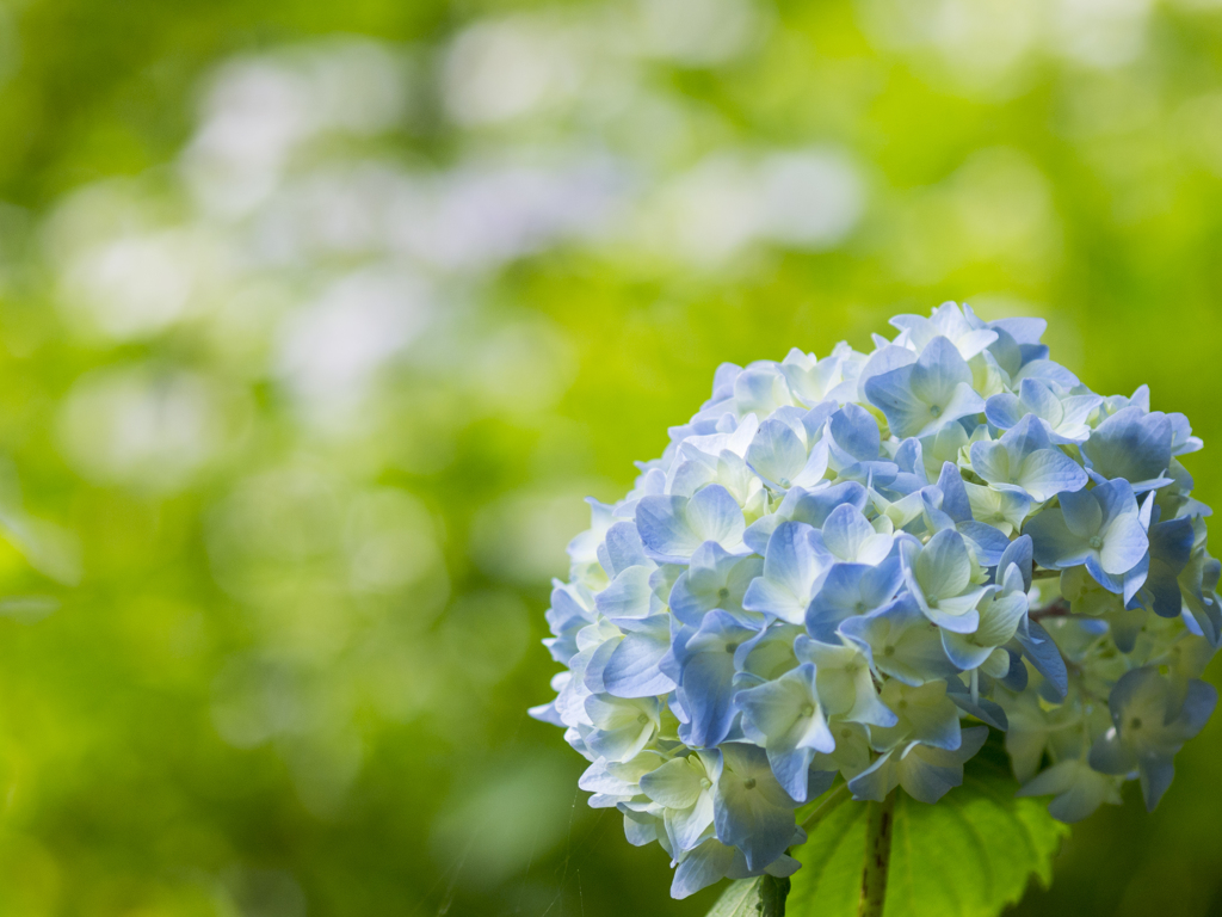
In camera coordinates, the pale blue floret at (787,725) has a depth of 0.275 m.
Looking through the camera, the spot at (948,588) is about 0.281 m away.
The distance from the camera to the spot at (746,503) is 0.309 m.
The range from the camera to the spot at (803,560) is 0.281 m.
